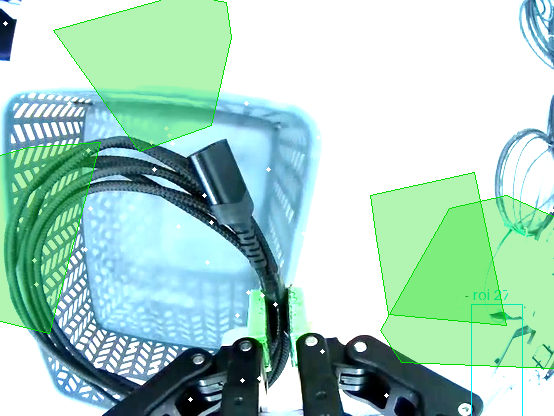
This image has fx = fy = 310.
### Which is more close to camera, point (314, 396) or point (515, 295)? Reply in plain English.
Checking point (314, 396) against point (515, 295), the one with less depth is point (314, 396).

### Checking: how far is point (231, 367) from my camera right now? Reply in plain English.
Along the camera's viewing axis, point (231, 367) is 3.6 inches out.

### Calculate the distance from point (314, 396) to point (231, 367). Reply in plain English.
Measured in 3D, the distance from point (314, 396) to point (231, 367) is 1.2 inches.

